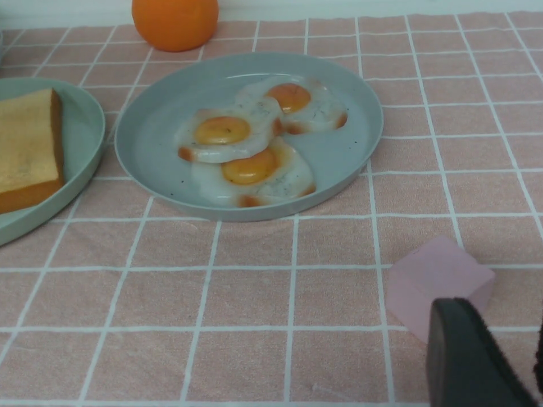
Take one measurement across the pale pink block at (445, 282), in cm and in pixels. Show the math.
Real size ≈ 4.8 cm
Edge pixels: (394, 315), (477, 262)
Size in the image = √((477 − 394)² + (315 − 262)²) = 98 px
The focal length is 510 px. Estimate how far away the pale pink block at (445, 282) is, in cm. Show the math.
Depth = focal length × real size / size in the image = 510 × 4.8 / 98 = 25.0 cm
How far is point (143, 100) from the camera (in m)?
0.382
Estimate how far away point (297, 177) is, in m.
0.332
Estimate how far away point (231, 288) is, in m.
0.282
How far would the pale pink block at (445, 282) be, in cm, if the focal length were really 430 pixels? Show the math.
Depth = focal length × real size / size in the image = 430 × 4.8 / 98 = 21.1 cm
